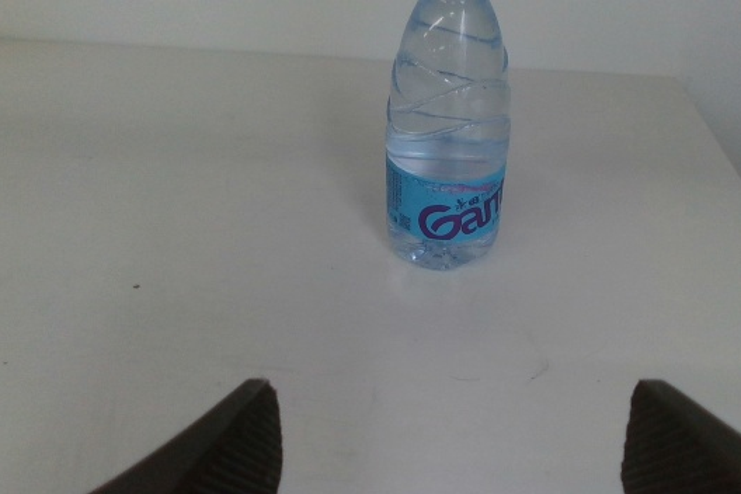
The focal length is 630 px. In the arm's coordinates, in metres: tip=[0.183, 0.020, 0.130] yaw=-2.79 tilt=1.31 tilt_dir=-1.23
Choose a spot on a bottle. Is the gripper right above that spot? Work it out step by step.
Bottle: at (449, 93)
Spot straight below the gripper: below the picture
Error right in the picture ≈ 0.006 m
Error up in the picture ≈ 0.207 m
Picture right, in the arm's axes = (cos(yaw), sin(yaw)) = (cos(-2.79), sin(-2.79)) = (-0.939, -0.344)
Picture up, in the arm's axes = (-sin(yaw), cos(yaw)) = (0.344, -0.939)
Move = error right · picture right + error up · picture up = 0.006 · (-0.939, -0.344) + 0.207 · (0.344, -0.939) = (0.066, -0.196) m
New position = tip + move = (0.183, 0.020) + (0.066, -0.196) = (0.249, -0.176) m
Length of the move = √(0.066² + (-0.196)²) = 0.207 m
Lined up (within 0.02 m)? 0.207 ≥ 0.02, so no
